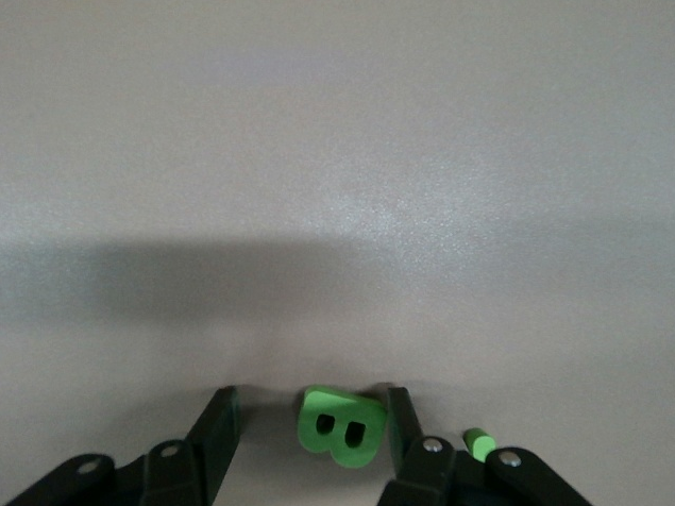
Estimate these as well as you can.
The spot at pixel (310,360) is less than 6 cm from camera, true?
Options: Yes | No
No
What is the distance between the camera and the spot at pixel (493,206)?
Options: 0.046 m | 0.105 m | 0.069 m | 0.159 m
0.159 m
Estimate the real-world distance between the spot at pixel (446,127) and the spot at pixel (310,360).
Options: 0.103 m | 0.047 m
0.103 m
